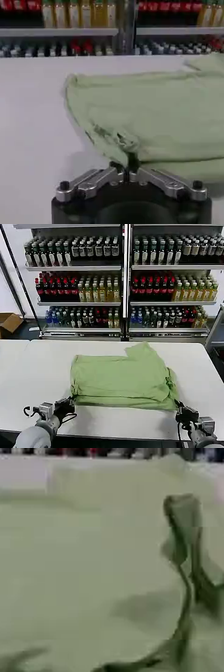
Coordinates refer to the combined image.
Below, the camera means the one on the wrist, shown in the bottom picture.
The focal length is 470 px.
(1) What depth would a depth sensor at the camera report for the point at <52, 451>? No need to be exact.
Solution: Around 1474 millimetres.
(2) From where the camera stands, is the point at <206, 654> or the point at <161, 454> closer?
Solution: The point at <206, 654>.
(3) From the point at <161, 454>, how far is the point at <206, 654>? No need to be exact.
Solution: Around 1078 millimetres.
